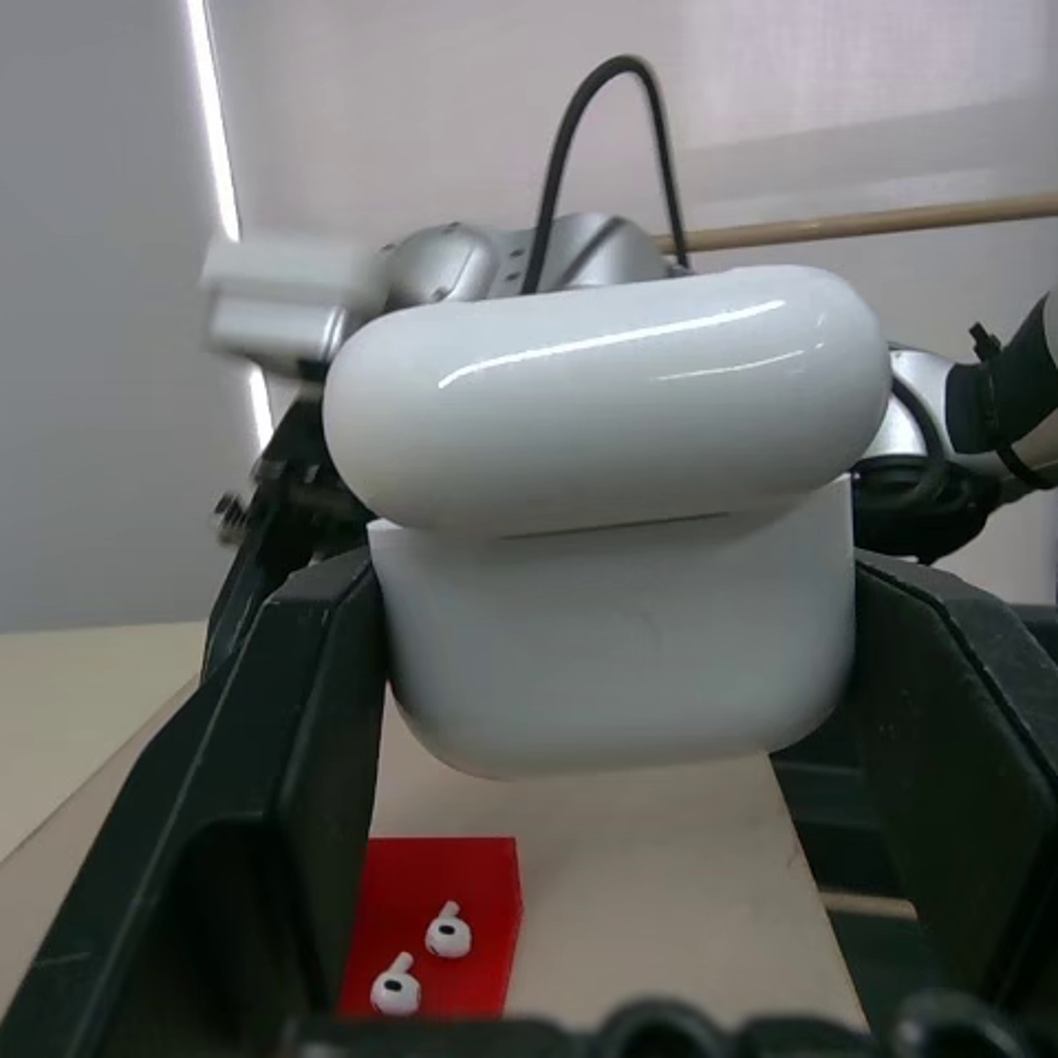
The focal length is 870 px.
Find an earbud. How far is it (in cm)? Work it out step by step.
Position in the image: (450, 937)
Opposite edges: (448, 902), (448, 957)
Span in pixels = 957 − 902 = 55 px
Actual span ≈ 2.1 cm
Distance from the camera = focal length × actual span / span in pixels = 870 × 2.1 / 55 = 33.2 cm
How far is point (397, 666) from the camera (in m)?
0.10
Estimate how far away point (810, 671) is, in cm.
8.9
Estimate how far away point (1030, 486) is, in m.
0.34
